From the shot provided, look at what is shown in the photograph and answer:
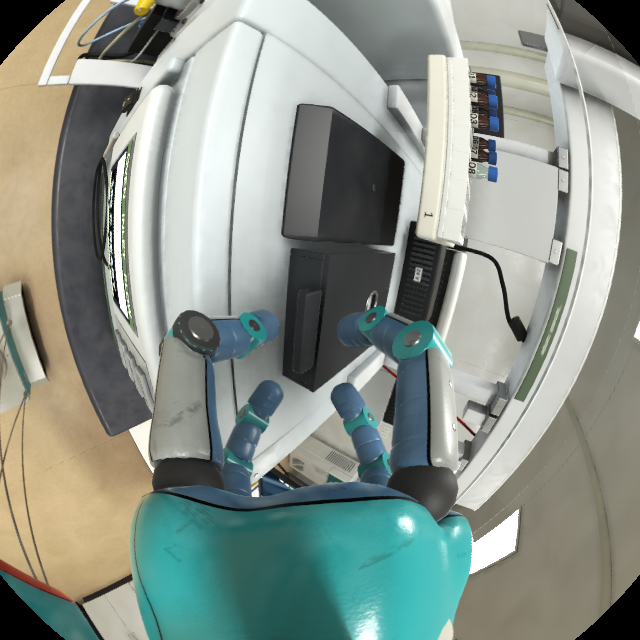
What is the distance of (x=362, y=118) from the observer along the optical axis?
16.9 centimetres

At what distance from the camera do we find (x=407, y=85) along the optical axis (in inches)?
8.70

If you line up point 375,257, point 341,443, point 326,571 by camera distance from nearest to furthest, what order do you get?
point 326,571, point 375,257, point 341,443

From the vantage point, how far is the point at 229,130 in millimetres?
89

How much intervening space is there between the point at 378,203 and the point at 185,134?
0.154 metres

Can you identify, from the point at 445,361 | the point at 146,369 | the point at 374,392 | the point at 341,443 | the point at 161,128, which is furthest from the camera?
the point at 341,443

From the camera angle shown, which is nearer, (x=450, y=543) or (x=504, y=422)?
(x=450, y=543)

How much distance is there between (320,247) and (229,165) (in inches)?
3.72

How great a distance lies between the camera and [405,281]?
0.388 m

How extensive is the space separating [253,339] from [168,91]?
0.162m

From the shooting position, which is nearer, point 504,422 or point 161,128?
point 161,128

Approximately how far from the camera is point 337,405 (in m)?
0.126

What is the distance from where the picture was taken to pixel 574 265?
0.183 meters

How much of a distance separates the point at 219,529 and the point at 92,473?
1987mm

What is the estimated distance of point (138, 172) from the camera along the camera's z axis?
0.322 ft

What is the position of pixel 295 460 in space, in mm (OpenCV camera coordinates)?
(-345, 1977, 3072)

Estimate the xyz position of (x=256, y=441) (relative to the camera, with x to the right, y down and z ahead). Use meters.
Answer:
(-0.032, 0.061, 0.111)

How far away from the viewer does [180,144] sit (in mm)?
94

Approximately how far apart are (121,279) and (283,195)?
0.451 feet

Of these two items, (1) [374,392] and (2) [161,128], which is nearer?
(2) [161,128]

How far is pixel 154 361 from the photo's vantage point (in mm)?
145

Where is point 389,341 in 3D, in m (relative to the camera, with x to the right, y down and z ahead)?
(0.023, 0.007, 0.078)

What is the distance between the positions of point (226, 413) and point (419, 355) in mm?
136
